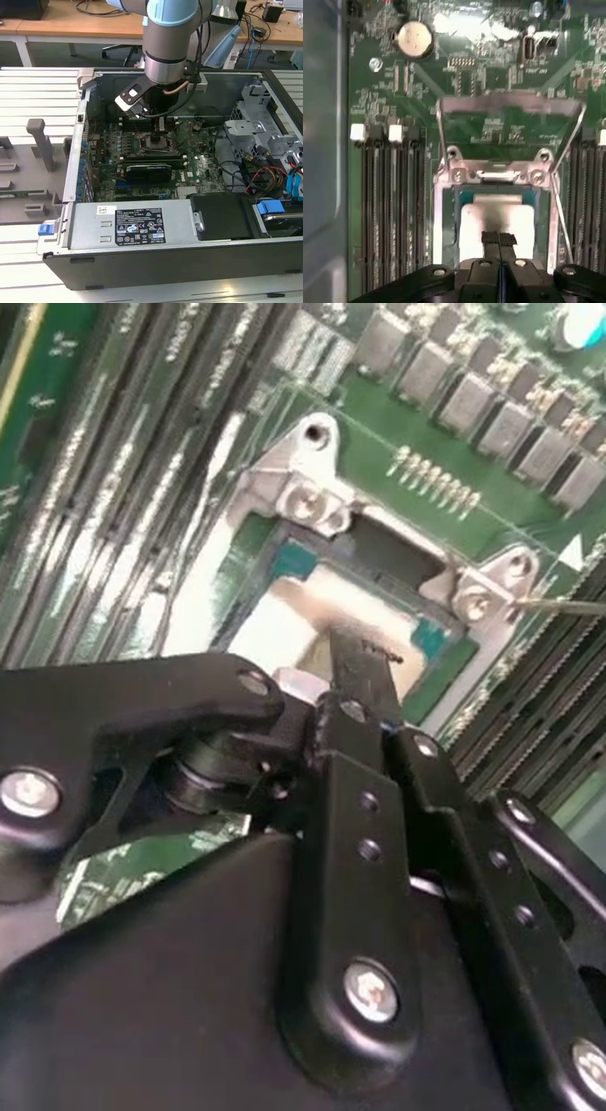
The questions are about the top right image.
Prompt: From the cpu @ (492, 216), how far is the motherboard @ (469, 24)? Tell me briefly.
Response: roughly 11.5cm

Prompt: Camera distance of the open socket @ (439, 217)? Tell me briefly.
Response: About 17.0cm.

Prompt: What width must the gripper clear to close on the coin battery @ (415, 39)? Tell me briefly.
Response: Just about 2.1cm.

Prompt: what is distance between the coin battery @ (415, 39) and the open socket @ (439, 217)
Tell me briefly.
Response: approx 10.7cm

